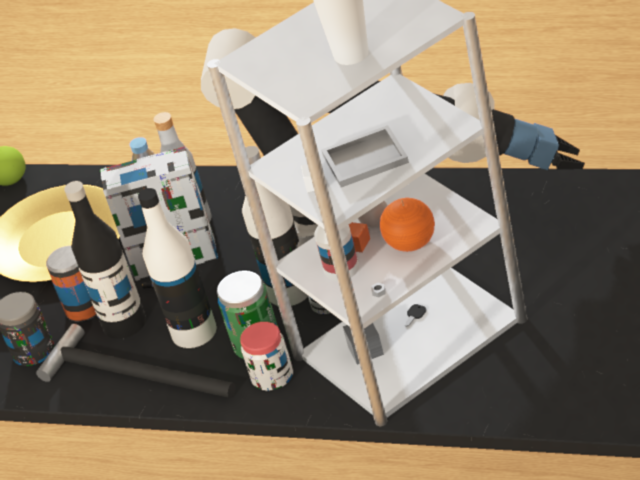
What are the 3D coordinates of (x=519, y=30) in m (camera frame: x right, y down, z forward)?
(0.556, -0.584, 5.041)

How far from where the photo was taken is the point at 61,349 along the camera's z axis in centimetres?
298.9

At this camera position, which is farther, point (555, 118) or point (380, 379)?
point (555, 118)

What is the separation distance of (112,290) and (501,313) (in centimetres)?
63.2

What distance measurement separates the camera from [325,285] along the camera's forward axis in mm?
2711

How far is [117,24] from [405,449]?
2.042 metres

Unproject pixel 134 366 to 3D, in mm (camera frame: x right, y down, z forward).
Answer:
(-300, 204, 2924)

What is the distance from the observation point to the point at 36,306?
2977 mm

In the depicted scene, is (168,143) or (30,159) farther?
(30,159)

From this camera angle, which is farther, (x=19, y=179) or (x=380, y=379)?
(x=19, y=179)

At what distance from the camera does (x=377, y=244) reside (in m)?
2.757

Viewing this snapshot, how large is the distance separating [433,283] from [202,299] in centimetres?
37.7

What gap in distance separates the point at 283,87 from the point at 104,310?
0.693 metres

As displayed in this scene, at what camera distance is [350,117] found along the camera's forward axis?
8.819 feet

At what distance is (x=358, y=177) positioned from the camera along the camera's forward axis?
2.568 meters

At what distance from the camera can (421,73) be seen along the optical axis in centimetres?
498.2

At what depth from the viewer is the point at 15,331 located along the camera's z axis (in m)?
2.952
